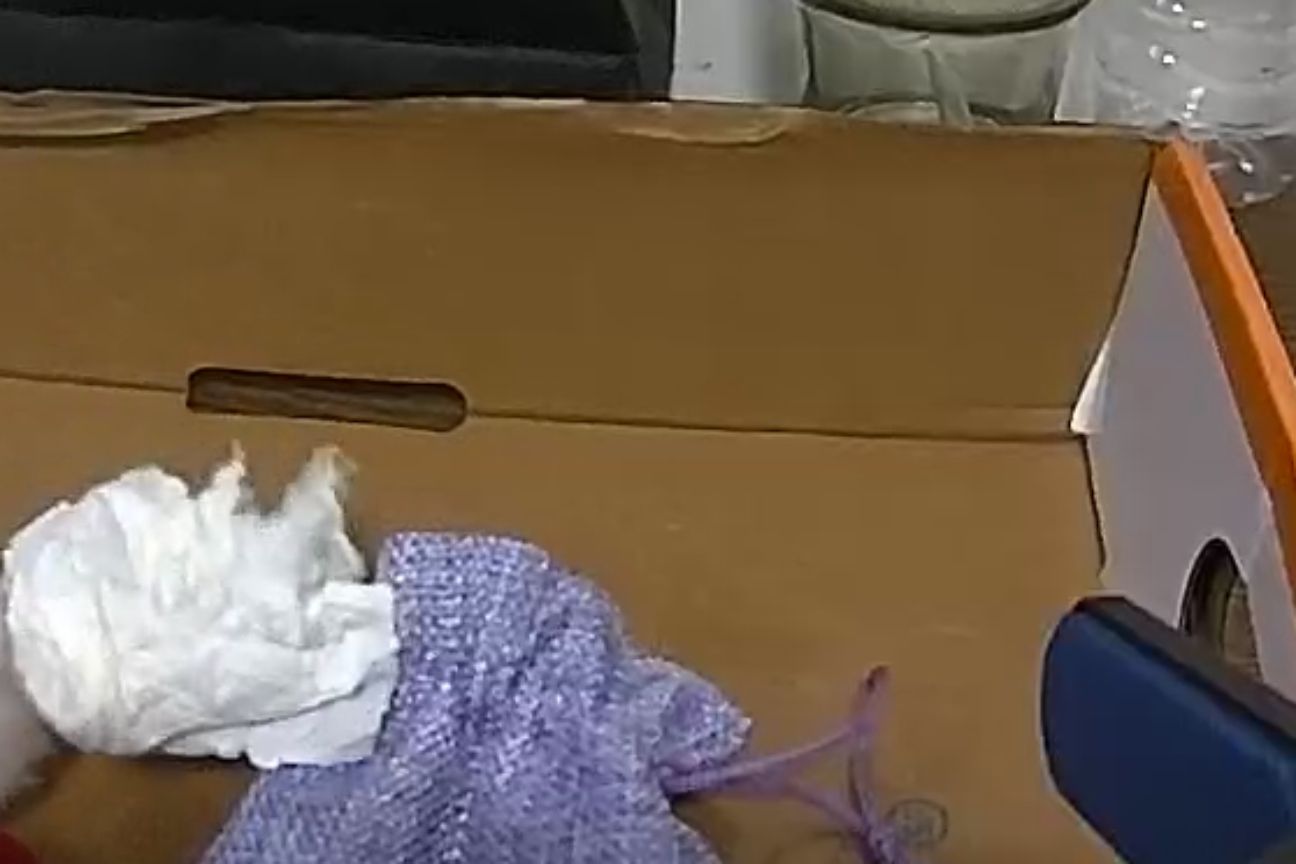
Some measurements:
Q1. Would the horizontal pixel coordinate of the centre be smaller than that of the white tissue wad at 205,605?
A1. No.

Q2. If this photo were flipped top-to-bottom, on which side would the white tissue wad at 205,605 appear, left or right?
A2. Left.

